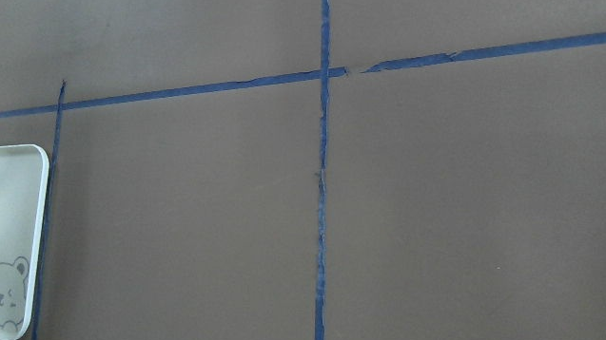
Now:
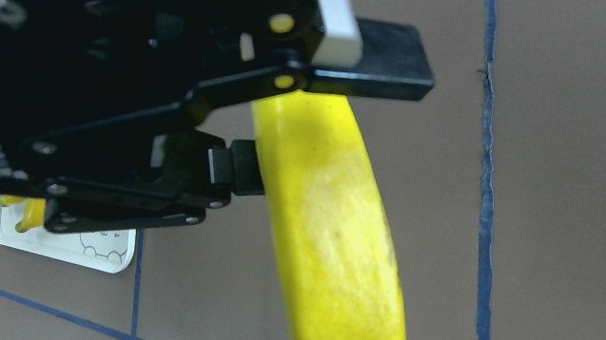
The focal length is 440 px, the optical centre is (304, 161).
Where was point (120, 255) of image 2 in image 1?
[16, 324]
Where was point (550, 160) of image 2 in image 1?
[360, 243]
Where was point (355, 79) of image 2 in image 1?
moved
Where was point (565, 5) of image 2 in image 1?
[369, 132]
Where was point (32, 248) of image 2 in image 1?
out of view
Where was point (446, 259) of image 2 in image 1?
[293, 319]
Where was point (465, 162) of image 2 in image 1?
[306, 243]
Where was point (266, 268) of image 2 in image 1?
[153, 332]
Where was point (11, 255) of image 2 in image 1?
out of view
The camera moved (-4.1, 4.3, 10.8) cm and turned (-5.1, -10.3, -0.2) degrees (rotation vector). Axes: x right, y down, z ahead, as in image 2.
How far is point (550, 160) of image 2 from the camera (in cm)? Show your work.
In image 1: (360, 243)
Lens distortion: small
Corrected for the turn = (360, 243) rotated by (5.1, 10.3, 0.2) degrees = (442, 206)
Parallax in x = 442 - 550 = -108 px
Pixels from centre = 442 - 304 = 138 px
Depth = (focal length * move right - pixels from centre * move ahead) / parallax = (440 * (-4.1) - 138 * 10.8) / (-108) = (-1804 - 1490.4) / (-108) = -3294.4 / (-108) = 30.5 cm
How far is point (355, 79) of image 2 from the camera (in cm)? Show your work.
In image 1: it moved, so can't triangulate
Estimated depth ≈ 9.7 cm
